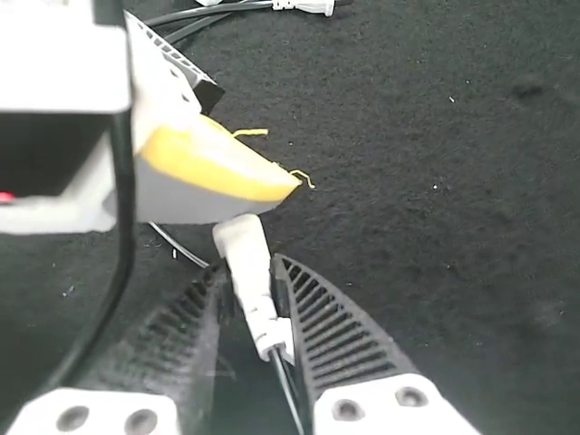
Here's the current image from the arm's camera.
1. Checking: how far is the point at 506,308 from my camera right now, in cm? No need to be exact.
roughly 20 centimetres
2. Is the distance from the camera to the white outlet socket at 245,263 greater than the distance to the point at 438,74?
no
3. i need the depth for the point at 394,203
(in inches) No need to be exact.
roughly 9 inches
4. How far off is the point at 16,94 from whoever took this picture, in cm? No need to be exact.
roughly 7 centimetres
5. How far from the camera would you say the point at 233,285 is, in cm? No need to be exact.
roughly 12 centimetres
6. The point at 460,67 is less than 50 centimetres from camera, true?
yes
